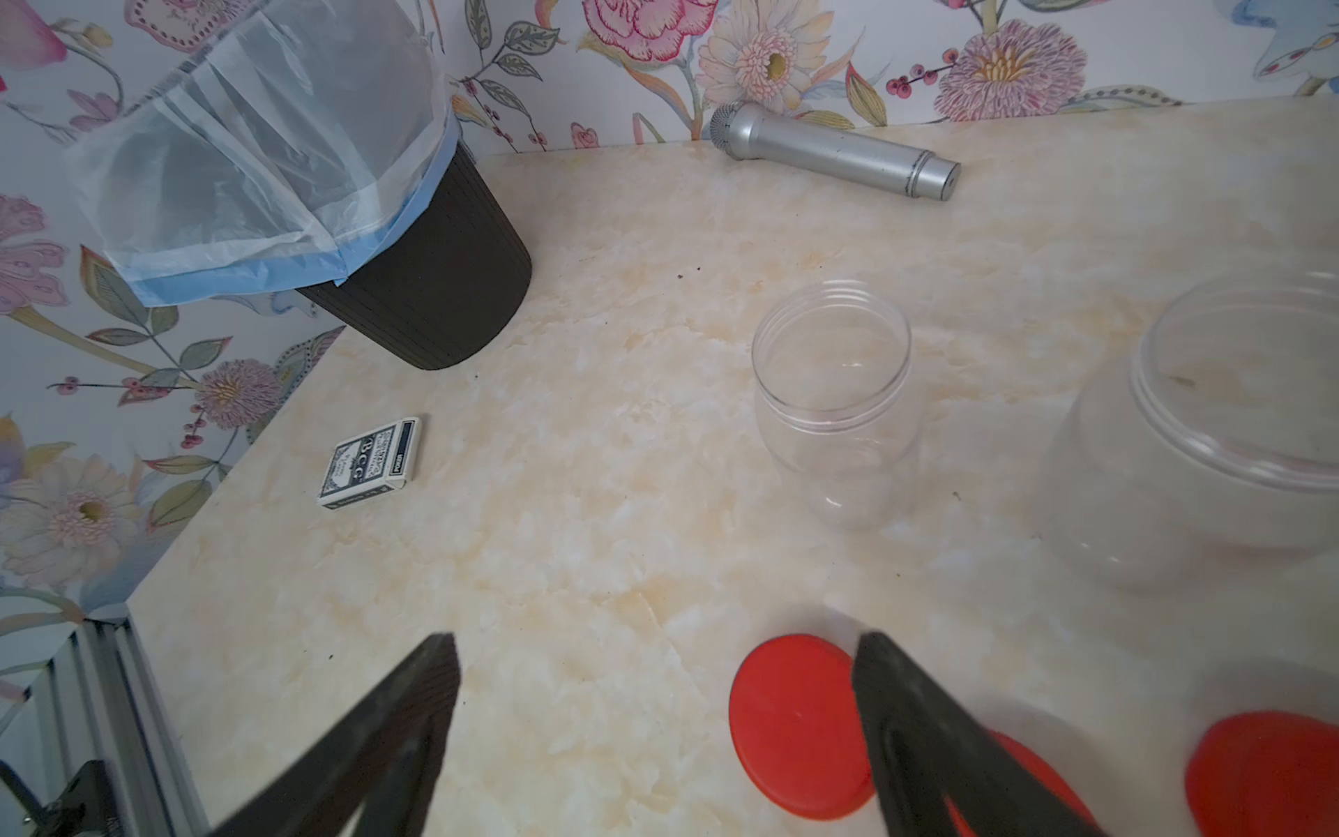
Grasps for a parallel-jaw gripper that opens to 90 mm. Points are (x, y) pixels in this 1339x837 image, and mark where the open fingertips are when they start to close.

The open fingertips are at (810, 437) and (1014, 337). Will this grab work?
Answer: No

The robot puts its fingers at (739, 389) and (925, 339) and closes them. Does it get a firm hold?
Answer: Yes

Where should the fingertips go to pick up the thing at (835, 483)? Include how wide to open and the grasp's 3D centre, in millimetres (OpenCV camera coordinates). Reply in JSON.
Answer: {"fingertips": [[734, 410], [940, 374]], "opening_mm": 86, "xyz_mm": [78, -3, 207]}

